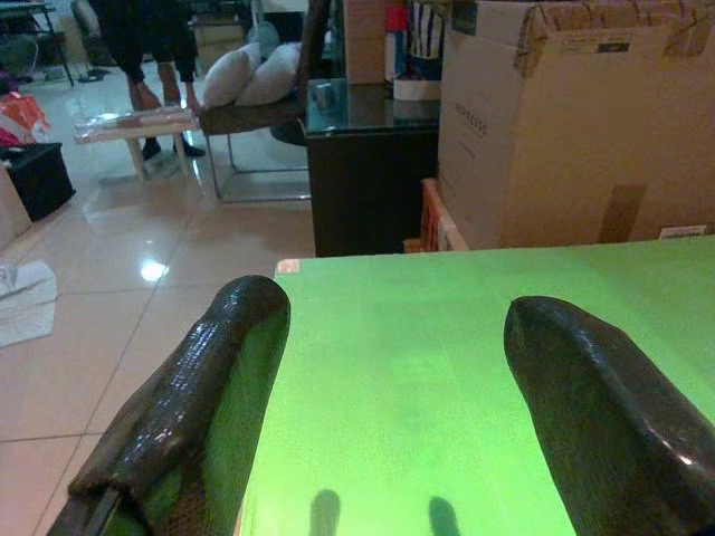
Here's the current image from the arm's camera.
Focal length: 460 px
Estimate how far from the lens the surface at (318,374) is. A rough figure will do.
Answer:
365 millimeters.
How far apart are the surface at (457,333) and the surface at (479,185) in real space, point to point? A rough figure will do.
Answer:
306 millimeters.
How distant is the surface at (318,374) from the surface at (522,94)? A rough figure will do.
Answer:
367 millimeters.
Tell me the distance between the camera and the surface at (530,159). A rough figure will do.
Answer:
528 millimeters.
Quick one: depth of the surface at (522,94)? A rough figure will do.
Answer:
491 millimeters.
What's the camera's distance to the surface at (457,333)? A rough figure will do.
Answer:
406 millimeters.
What's the depth of the surface at (553,112) in this frame? A rough figure will do.
Answer:
499 millimeters.
